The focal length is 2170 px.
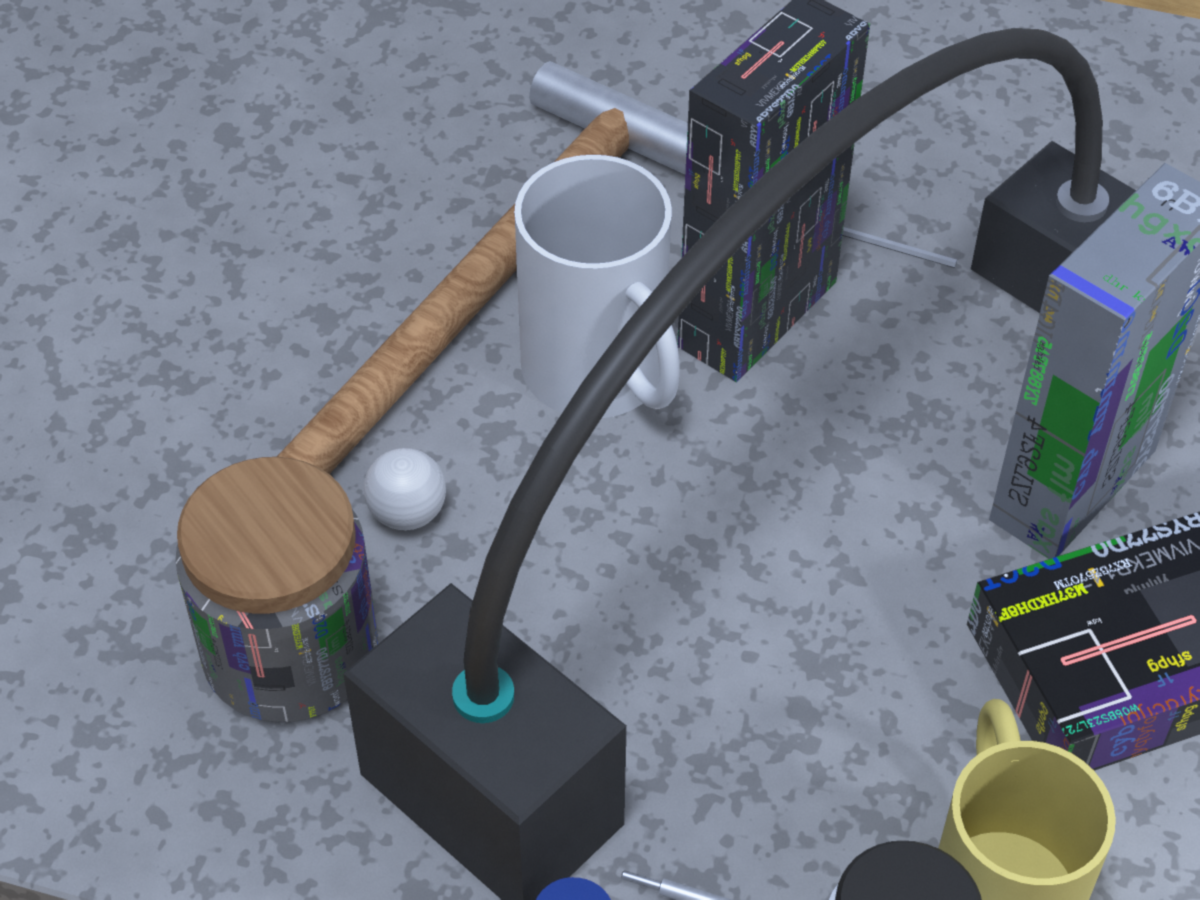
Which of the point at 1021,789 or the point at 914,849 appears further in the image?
the point at 1021,789

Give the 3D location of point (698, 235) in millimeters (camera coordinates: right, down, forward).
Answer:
(48, -105, 1056)

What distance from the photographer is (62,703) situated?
999mm

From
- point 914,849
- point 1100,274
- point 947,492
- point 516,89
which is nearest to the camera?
point 914,849

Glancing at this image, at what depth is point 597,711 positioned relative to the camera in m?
0.894

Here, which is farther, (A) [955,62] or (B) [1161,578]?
(B) [1161,578]

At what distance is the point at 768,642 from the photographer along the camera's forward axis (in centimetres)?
102.1

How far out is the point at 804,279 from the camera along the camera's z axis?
1119 mm

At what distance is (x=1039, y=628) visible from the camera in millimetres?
982

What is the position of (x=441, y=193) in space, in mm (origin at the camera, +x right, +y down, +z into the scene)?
(-88, -142, 1201)

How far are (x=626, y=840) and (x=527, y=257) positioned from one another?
0.915ft

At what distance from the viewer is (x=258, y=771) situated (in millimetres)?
978

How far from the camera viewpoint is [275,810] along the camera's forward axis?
3.169 feet

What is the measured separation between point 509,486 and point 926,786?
0.837ft

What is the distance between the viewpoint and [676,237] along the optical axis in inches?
46.49

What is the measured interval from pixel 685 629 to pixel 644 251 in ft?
0.589

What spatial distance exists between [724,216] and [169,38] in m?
0.554
